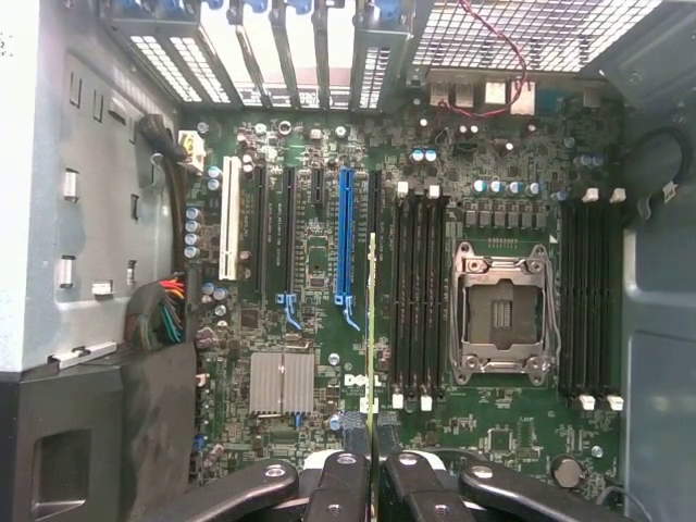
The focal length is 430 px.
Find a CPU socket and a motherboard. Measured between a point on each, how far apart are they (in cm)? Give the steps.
CPU socket: pixel (504, 303), depth ≈ 31.1 cm
Motherboard: pixel (474, 361), depth ≈ 30.7 cm
Offset across the image ≈ 4.7 cm
Depth offset = 31.1 - 30.7 = 0.4 cm
Distance = sqrt(offset across the image^2 + depth offset^2) = sqrt(4.7^2 + 0.4^2) = 4.7 cm
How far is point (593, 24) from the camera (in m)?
0.228
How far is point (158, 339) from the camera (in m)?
0.264
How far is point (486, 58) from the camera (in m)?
0.267
